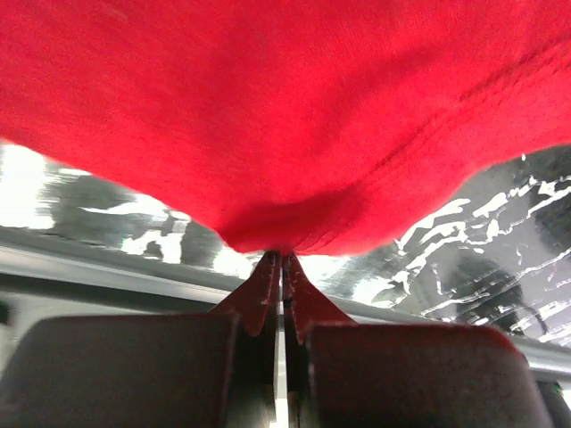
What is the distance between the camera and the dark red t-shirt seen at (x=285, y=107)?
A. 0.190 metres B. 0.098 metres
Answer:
B
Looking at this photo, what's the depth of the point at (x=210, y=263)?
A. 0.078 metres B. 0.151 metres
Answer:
B
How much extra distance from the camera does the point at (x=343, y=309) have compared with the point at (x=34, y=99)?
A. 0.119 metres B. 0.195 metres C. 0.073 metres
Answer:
A
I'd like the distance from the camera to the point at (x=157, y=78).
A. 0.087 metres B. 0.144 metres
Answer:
A
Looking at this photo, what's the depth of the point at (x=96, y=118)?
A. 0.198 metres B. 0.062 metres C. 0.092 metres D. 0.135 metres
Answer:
C
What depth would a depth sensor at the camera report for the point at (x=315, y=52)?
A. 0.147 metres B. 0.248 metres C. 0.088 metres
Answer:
C
